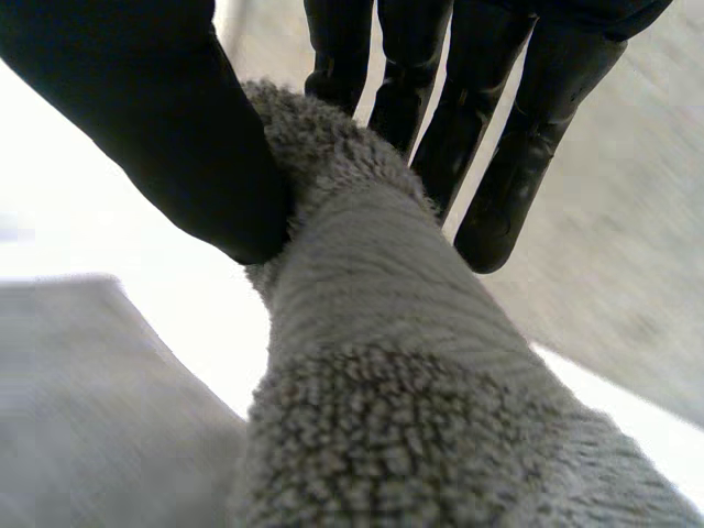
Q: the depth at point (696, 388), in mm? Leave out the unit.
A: 454
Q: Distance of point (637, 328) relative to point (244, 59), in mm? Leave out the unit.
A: 752
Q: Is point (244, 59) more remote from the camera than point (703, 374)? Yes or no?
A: Yes
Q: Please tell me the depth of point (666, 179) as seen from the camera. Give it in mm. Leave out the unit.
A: 460
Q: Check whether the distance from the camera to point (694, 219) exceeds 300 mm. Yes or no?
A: Yes
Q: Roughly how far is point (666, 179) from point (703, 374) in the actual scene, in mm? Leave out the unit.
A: 209
